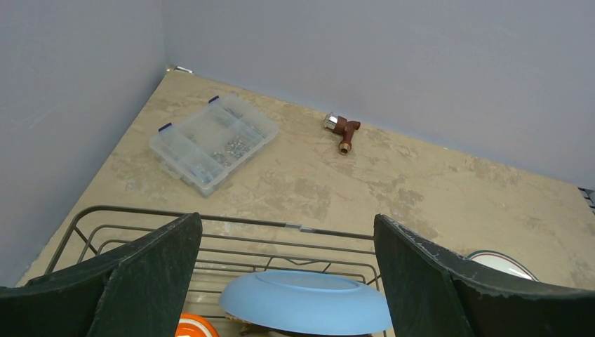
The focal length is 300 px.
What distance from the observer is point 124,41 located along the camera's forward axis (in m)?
0.509

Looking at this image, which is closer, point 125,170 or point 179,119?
point 125,170

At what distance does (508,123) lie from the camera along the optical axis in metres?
0.713

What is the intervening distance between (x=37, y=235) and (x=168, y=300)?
44.3 centimetres

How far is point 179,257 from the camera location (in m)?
0.119

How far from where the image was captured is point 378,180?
639 mm

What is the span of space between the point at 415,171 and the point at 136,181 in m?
0.564

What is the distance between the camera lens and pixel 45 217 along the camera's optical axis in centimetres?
42.2

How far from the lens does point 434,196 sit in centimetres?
65.4

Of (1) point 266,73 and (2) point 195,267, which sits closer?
(2) point 195,267

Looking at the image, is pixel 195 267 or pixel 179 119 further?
pixel 179 119

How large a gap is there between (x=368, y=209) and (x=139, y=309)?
20.85 inches

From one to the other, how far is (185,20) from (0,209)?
45.6 cm

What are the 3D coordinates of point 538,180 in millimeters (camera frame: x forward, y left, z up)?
(792, -628, -29)

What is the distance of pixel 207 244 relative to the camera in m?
0.464

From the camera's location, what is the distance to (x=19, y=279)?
398 millimetres

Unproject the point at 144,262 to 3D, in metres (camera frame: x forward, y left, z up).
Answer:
(0.093, 0.048, -0.028)
